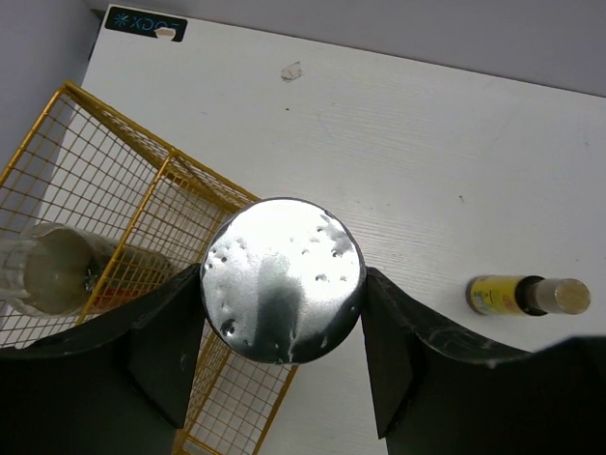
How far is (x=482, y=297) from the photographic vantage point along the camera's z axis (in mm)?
401

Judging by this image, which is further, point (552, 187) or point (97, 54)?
point (97, 54)

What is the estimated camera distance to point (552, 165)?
0.468 meters

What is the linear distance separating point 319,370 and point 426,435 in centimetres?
37.9

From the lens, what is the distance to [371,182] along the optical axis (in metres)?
0.467

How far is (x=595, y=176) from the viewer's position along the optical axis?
466 millimetres

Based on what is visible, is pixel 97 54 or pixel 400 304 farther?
pixel 97 54

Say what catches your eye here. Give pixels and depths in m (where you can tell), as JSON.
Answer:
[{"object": "pale-ended bottle", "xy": [49, 270], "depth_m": 0.234}, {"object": "yellow label", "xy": [496, 295], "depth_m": 0.375}, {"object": "gold wire basket", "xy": [113, 198]}]

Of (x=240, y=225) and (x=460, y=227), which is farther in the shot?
(x=460, y=227)

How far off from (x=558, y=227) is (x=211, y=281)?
18.60 inches

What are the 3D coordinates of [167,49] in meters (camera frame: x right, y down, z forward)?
(-0.181, -0.237, 0.501)

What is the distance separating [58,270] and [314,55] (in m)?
0.400

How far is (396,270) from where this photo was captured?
17.68 inches

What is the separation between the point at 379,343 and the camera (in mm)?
110

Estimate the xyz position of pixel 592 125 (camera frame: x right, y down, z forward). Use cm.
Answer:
(36.4, -12.8, 47.7)

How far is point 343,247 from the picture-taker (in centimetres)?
13.0

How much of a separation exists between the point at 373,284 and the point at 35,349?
90 millimetres

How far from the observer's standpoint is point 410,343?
8.0 centimetres
